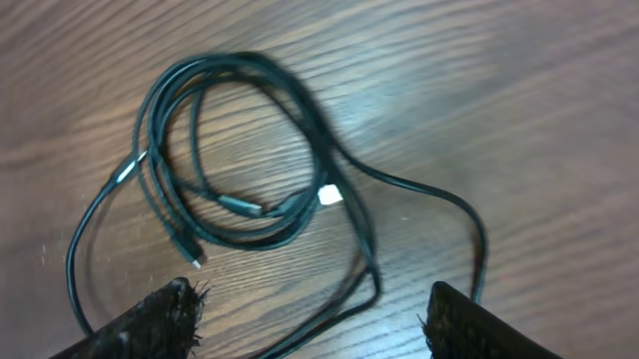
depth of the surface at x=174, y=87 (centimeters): 22.5
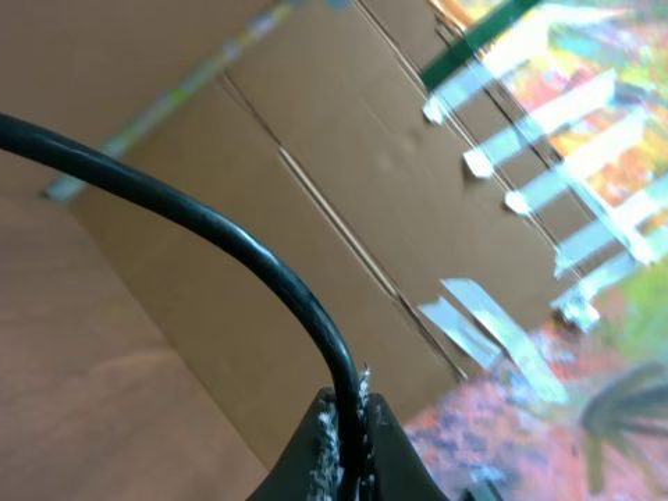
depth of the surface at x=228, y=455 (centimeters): 86.8
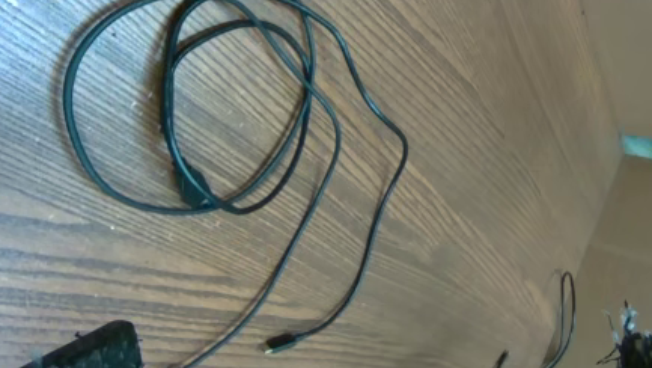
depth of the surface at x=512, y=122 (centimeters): 60.2
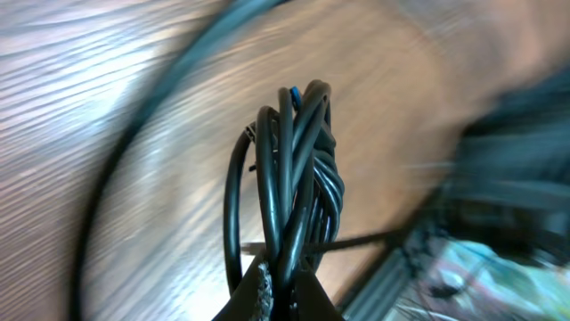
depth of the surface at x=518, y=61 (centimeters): 60.1
